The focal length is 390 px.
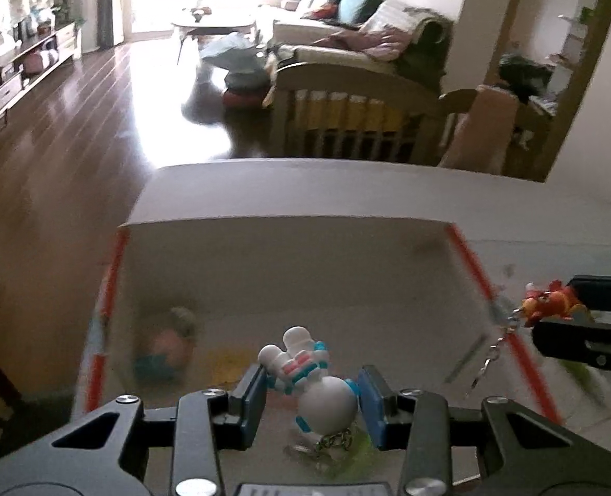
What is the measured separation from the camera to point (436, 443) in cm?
7.4

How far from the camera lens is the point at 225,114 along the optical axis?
8.276 feet

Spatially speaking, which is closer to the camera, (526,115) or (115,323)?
(115,323)

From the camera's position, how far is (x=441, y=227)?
13.19 inches

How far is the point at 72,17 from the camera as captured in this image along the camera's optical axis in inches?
126.32

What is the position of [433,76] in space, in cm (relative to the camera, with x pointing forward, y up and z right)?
(188.9, 93.5, 67.5)

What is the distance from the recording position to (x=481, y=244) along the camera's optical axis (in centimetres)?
50.6

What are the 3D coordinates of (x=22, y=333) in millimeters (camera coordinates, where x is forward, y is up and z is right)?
(1108, -279, -1017)

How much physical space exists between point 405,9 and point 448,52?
0.371 metres

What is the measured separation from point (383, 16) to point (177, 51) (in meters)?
1.755

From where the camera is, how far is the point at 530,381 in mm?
223

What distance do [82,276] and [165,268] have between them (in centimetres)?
128.9

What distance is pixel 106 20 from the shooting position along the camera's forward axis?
11.615ft

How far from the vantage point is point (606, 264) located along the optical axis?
530mm

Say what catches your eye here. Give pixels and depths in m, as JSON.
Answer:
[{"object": "red-walled cardboard box", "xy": [483, 283], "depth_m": 0.285}, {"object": "white rabbit keychain", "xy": [316, 389], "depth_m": 0.143}, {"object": "horse", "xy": [549, 300], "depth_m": 0.158}]

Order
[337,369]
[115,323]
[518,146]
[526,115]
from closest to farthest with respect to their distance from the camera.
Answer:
[115,323] → [337,369] → [526,115] → [518,146]

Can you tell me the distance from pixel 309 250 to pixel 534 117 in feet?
3.698

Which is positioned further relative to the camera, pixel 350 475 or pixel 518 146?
pixel 518 146
